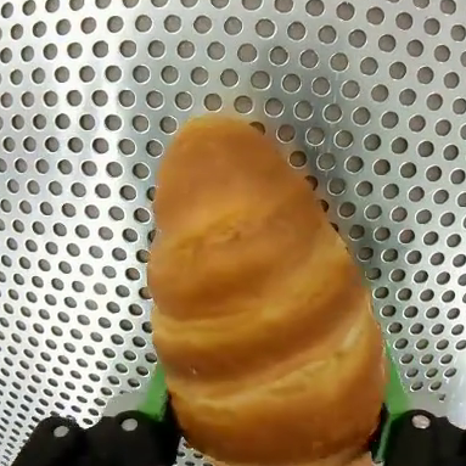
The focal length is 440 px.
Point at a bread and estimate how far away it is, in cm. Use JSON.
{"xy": [267, 333], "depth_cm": 9.2}
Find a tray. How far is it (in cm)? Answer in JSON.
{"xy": [439, 78], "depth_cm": 11.2}
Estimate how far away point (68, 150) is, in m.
0.120
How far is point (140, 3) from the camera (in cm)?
10.3
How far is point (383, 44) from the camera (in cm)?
11.0
